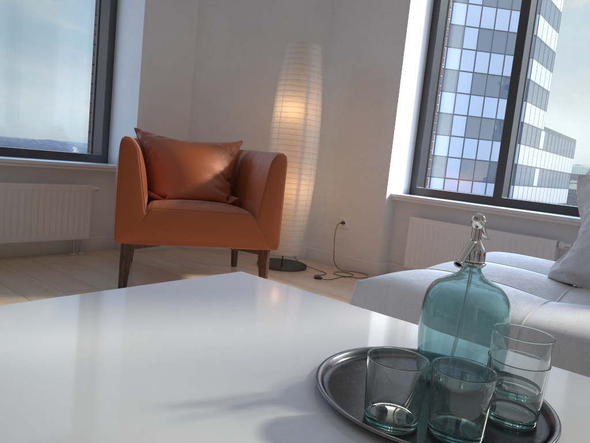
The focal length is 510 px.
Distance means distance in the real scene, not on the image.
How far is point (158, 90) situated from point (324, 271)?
173cm

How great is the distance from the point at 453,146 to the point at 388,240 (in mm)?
845

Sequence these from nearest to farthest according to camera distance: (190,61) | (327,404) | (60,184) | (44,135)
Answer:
(327,404) → (60,184) → (44,135) → (190,61)

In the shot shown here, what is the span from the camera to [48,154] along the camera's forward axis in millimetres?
3423

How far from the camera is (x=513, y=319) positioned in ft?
4.44

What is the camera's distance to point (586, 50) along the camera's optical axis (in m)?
3.21

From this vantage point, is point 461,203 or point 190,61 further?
point 190,61

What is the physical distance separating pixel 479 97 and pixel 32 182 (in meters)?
3.05

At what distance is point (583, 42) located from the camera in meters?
3.21

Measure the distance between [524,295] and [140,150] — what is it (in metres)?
1.91

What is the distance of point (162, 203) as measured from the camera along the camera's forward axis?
272 cm

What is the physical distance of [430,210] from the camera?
3556 mm

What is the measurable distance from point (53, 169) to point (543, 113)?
10.5 feet

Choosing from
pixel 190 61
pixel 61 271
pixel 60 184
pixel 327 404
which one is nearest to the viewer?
pixel 327 404

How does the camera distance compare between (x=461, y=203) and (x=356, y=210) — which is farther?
(x=356, y=210)

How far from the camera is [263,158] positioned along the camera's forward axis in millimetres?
2909

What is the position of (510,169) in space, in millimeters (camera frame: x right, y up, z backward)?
(1466, 355, -3480)

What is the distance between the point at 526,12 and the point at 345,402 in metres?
3.39

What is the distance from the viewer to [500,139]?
355 cm

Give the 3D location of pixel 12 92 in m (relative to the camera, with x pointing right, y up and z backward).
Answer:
(-1.83, 0.83, -3.31)

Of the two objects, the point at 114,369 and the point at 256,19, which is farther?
the point at 256,19

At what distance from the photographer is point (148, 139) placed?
9.92 feet

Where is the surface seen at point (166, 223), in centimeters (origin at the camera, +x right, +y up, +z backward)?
(-66, -1, -262)
